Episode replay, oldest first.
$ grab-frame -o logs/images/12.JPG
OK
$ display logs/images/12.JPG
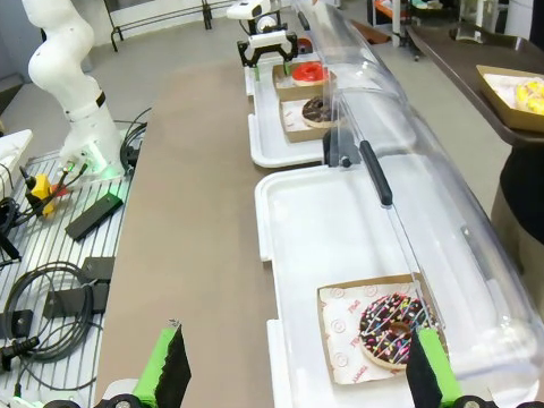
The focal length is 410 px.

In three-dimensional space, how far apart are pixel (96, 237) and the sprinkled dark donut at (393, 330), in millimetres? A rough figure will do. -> Roughly 707 mm in a straight line.
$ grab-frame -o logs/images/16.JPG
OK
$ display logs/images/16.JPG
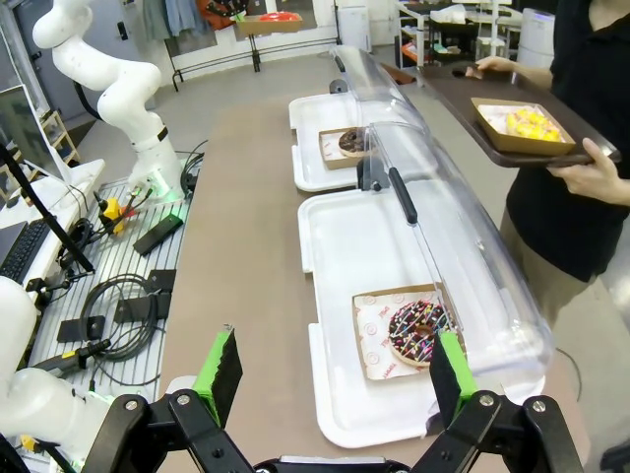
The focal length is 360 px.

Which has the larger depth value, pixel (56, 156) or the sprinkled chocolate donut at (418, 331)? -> That's pixel (56, 156).
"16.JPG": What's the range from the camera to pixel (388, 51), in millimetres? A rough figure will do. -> That's 3855 mm.
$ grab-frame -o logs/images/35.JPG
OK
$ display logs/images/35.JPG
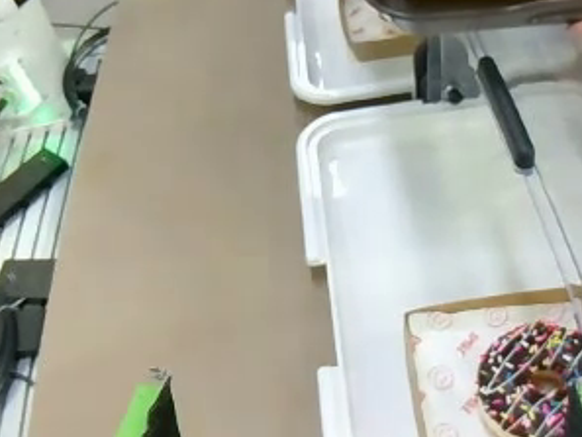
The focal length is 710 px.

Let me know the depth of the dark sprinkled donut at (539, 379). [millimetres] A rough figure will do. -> Looks like 442 mm.
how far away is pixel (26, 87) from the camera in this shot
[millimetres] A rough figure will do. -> About 1025 mm.
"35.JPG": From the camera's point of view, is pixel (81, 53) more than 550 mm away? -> yes
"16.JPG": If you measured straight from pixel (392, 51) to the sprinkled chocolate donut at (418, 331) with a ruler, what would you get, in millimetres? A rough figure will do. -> approx 4282 mm
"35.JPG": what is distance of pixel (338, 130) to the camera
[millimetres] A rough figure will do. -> It's about 675 mm away.
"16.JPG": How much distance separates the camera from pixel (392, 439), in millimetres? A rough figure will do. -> 369 mm.
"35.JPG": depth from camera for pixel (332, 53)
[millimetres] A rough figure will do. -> Roughly 784 mm from the viewpoint.
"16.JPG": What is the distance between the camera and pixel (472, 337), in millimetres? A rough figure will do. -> I'd estimate 322 mm.
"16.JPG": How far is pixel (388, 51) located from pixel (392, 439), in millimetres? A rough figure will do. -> 4385 mm
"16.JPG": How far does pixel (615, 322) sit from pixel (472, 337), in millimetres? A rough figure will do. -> About 1657 mm apart.
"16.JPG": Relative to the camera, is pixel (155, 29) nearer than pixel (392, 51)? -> yes
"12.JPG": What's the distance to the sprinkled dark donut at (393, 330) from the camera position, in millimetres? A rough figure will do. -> It's about 437 mm away.
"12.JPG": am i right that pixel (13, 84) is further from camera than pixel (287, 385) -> yes
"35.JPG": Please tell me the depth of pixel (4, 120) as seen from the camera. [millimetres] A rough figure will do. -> About 1054 mm.
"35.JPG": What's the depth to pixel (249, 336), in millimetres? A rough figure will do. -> Close to 557 mm.
